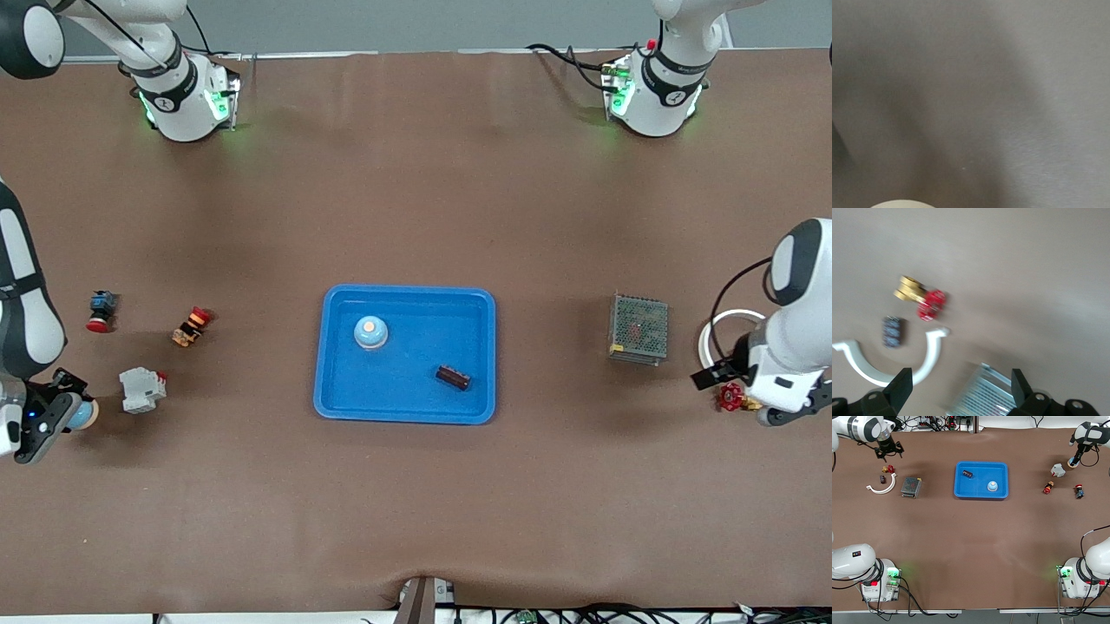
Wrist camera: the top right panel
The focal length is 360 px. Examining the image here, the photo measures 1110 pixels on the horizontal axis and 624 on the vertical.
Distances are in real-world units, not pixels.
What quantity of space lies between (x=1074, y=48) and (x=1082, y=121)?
0.036m

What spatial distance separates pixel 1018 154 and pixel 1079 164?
31 millimetres

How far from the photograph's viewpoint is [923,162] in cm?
18.1

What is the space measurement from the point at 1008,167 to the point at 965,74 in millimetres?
51

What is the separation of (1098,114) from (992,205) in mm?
69

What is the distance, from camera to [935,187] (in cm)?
18.2

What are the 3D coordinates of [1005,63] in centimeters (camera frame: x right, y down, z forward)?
(1.6, -2.0, 18.1)

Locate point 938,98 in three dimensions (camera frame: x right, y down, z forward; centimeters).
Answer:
(-1.7, -0.2, 18.0)

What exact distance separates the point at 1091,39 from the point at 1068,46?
0.011m

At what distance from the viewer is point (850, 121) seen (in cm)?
17.9

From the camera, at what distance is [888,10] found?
0.178 m

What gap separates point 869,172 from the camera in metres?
0.180

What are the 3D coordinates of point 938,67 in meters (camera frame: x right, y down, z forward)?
(-0.016, -0.018, 0.180)

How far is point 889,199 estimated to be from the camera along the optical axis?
0.593 ft

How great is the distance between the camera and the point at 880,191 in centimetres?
18.0

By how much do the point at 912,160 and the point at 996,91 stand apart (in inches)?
2.16

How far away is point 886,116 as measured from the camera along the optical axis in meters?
0.180

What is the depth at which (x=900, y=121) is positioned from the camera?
0.180 meters
